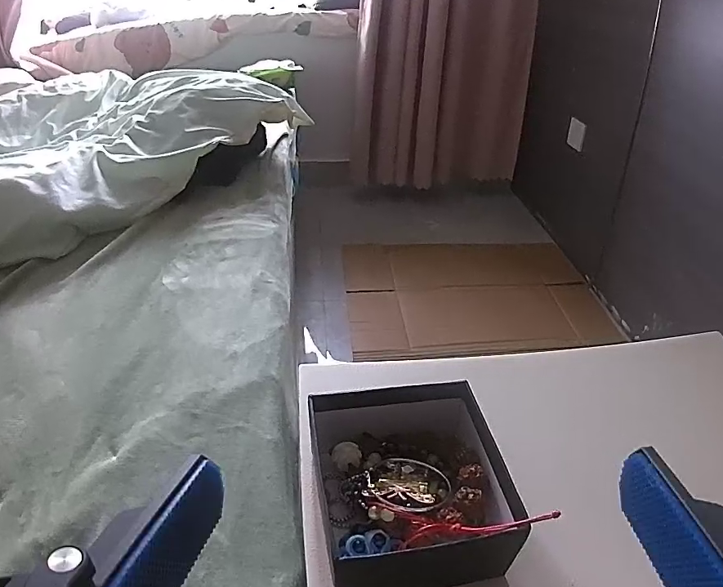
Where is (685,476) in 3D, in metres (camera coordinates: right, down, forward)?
(0.244, 0.140, 0.307)

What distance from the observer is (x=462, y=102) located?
159.8 cm

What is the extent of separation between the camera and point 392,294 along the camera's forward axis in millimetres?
1292

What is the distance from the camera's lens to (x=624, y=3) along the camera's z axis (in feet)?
3.306

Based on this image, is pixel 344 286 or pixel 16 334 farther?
pixel 344 286

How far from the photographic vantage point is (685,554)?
71mm

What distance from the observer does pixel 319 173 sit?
5.886ft

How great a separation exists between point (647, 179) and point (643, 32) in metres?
0.376

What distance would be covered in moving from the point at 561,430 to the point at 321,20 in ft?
5.129

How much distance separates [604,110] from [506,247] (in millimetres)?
526

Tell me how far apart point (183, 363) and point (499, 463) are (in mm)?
275

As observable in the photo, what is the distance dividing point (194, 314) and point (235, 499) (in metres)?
0.214

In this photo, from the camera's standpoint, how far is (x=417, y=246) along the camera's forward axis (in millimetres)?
1497

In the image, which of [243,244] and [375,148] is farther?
[375,148]

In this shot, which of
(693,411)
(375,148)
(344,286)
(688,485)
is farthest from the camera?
(375,148)

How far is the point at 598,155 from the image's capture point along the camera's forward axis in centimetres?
124.0

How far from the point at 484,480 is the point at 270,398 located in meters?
0.192

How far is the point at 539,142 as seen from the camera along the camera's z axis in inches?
62.72

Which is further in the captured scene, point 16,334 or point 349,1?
point 349,1

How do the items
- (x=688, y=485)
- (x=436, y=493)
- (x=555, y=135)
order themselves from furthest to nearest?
(x=555, y=135) > (x=688, y=485) > (x=436, y=493)

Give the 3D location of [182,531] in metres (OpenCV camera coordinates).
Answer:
(-0.038, 0.048, 0.090)

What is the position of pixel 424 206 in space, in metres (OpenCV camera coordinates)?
(0.215, -0.305, 1.725)

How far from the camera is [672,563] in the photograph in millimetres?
74
